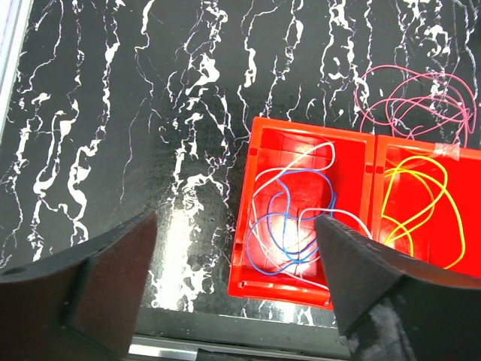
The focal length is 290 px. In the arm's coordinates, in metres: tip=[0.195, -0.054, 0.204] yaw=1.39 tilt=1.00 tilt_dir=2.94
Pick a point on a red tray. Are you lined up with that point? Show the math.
Red tray: at (278, 141)
Going straight down, the gripper lands at: (235, 222)
Error right in the image ≈ 0.046 m
Error up in the image ≈ 0.087 m
Image right, in the arm's axes = (cos(yaw), sin(yaw)) = (cos(1.39), sin(1.39)) = (0.180, 0.984)
Image up, in the arm's axes = (-sin(yaw), cos(yaw)) = (-0.984, 0.180)
Move = error right · image right + error up · image up = 0.046 · (0.180, 0.984) + 0.087 · (-0.984, 0.180) = (-0.077, 0.061) m
Target = tip + move = (0.195, -0.054) + (-0.077, 0.061) = (0.118, 0.007) m
Length of the move = √((-0.077)² + 0.061²) = 0.098 m
Lined up (within 0.02 m)? 0.098 ≥ 0.02, so no
